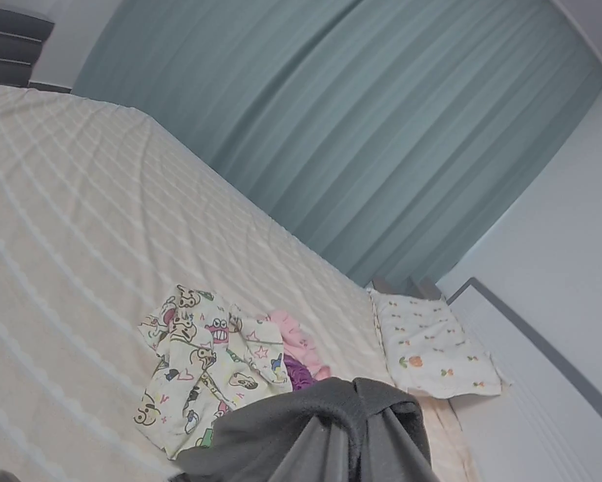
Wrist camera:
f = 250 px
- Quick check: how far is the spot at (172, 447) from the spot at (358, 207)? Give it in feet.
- 4.7 feet
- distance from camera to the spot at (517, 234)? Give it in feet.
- 3.5 feet
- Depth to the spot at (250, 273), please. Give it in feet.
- 2.4 feet
